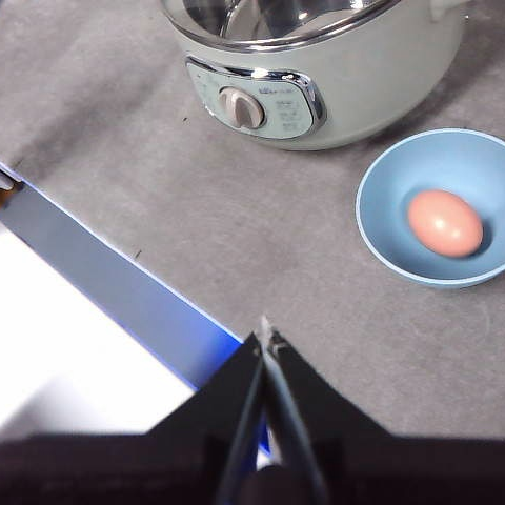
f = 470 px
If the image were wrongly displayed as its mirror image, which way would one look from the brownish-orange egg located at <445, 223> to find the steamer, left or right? right
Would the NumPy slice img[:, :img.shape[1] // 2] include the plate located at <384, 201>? no
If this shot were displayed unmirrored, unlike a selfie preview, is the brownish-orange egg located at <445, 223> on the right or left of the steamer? right
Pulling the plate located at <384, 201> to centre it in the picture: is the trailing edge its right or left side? right
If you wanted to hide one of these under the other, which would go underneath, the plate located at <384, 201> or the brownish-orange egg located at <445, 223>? the brownish-orange egg
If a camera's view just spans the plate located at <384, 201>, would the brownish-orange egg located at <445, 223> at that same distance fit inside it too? yes
